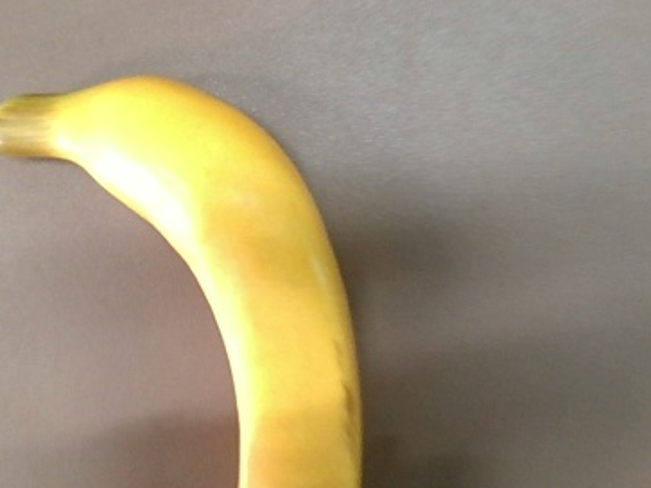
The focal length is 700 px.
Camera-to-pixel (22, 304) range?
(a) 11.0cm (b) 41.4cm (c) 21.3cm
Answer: c
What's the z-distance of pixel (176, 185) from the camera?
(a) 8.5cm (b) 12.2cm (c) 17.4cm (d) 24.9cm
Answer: c
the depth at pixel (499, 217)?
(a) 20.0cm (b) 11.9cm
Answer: a
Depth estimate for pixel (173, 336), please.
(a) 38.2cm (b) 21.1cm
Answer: b
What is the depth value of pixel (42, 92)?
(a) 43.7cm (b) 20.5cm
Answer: b
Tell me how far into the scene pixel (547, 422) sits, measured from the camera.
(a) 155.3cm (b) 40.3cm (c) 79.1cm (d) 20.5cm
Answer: d
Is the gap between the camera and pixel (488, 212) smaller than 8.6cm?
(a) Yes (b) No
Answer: b
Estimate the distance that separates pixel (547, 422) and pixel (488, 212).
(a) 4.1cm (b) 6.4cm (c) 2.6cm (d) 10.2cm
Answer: b
